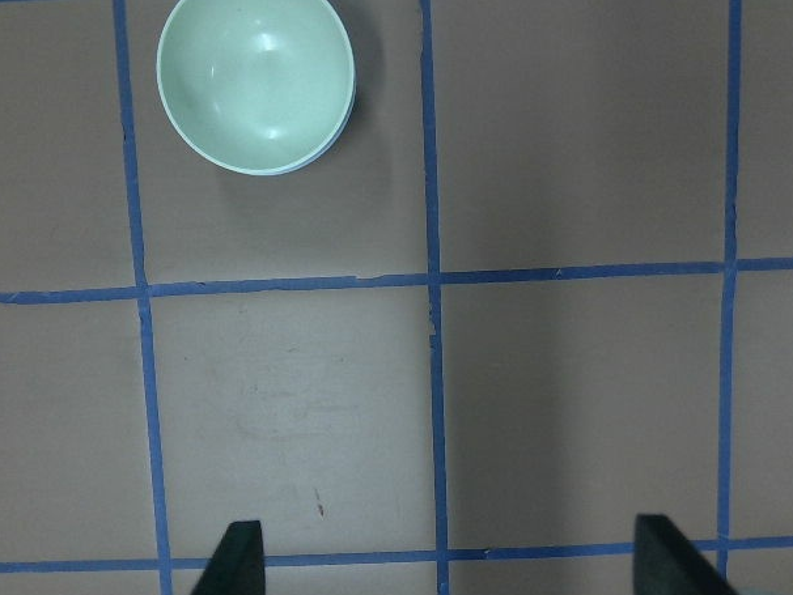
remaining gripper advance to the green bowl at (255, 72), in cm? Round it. 34 cm
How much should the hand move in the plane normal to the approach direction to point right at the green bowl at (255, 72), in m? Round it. Left 0.13 m, up 0.21 m
